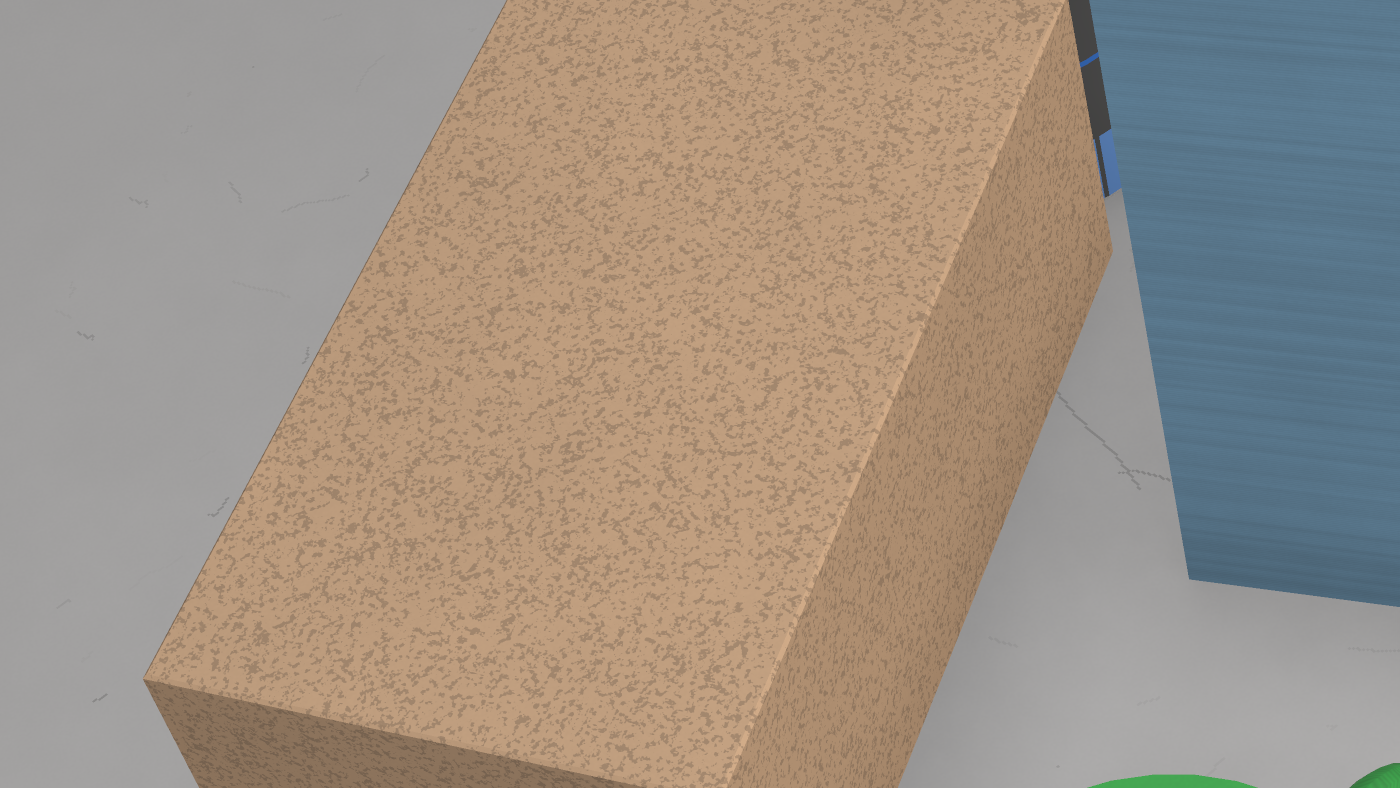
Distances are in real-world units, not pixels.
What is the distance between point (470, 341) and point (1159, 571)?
0.165 m

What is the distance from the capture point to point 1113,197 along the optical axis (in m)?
0.980

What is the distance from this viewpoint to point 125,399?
1002 millimetres

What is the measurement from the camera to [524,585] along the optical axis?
0.824 metres

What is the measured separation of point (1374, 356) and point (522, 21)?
0.732ft

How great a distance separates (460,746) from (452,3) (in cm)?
32.0

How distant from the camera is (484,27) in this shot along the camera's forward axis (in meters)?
1.062

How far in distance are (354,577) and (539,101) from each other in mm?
135

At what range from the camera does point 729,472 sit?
0.833 m

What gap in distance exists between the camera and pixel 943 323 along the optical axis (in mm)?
859

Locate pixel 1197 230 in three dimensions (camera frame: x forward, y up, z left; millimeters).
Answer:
(808, 33, -100)

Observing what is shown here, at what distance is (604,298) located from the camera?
870 mm

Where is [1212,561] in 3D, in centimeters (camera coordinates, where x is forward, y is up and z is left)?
(89.5, -3.7, -11.4)

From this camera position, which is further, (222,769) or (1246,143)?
(222,769)

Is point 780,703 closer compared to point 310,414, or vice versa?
point 780,703

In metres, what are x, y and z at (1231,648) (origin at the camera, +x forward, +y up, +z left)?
(0.889, -0.056, -0.117)

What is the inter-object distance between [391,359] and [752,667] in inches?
4.80

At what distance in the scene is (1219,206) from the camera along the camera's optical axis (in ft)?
2.624

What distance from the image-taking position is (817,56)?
2.967ft

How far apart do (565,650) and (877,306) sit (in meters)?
0.104
